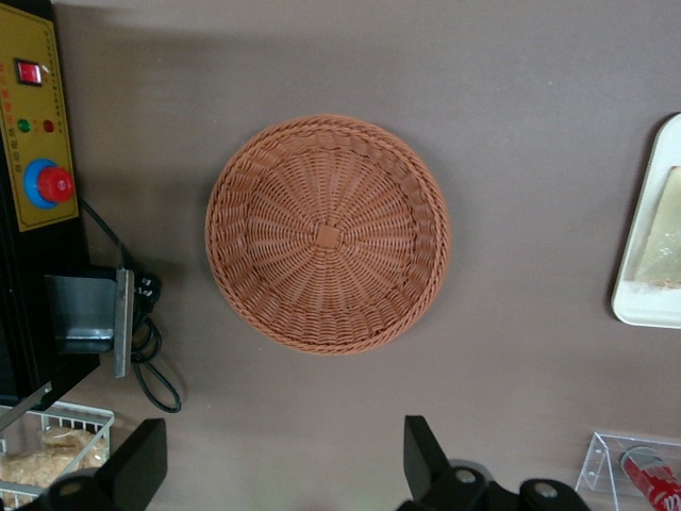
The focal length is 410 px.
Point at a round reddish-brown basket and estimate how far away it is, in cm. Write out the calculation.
Location: (327, 220)
Edges: (205, 234), (448, 234)
Size in the image = 448 − 205 = 243 px
Physical size ≈ 28.8 cm
Depth = focal length × physical size / size in the image = 410 × 28.8 / 243 = 48.6 cm
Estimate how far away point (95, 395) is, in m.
0.650
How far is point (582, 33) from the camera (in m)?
0.453
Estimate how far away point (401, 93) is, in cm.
48.5
